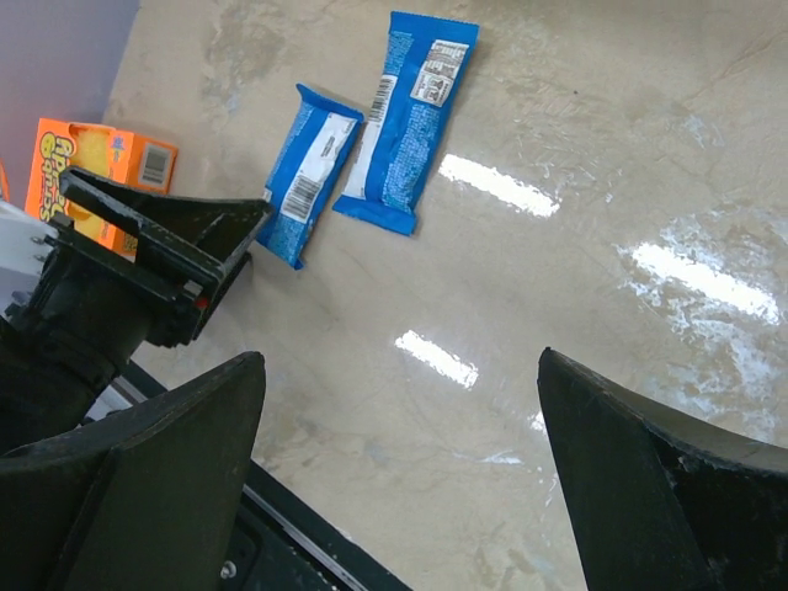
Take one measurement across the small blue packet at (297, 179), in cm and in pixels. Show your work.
Actual size ≈ 11.5 cm
Endpoints: (268, 249), (331, 100)
Apparent size = sqrt((331 - 268)^2 + (249 - 100)^2) = 162 px
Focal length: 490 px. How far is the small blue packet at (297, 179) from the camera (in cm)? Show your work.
Depth = focal length * actual size / apparent size = 490 * 11.5 / 162 = 34.8 cm
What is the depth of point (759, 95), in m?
0.255
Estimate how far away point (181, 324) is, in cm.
30.3
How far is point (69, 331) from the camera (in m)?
0.250
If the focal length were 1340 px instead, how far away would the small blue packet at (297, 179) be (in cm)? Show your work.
Depth = focal length * actual size / apparent size = 1340 * 11.5 / 162 = 95.1 cm
